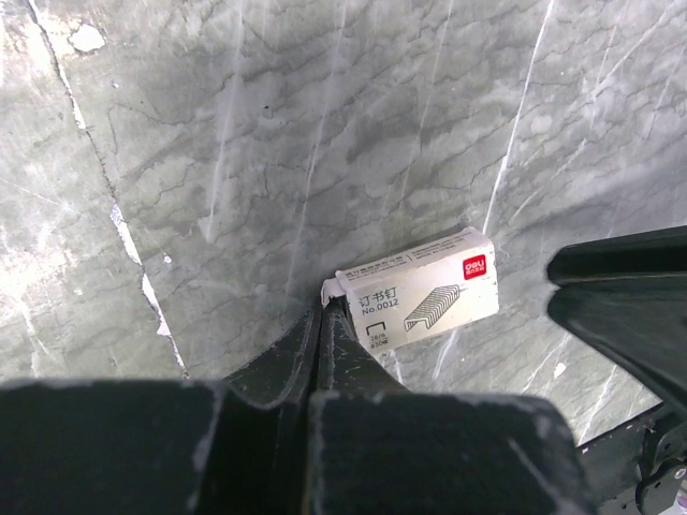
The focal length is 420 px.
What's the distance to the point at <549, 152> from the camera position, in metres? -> 0.168 m
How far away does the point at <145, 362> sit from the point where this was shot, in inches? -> 5.5 in
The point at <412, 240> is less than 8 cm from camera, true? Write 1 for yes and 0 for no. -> 0
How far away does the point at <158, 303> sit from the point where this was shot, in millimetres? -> 133 mm
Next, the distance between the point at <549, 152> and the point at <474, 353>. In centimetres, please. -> 9.3 cm
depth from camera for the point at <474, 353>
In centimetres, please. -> 19.5 cm
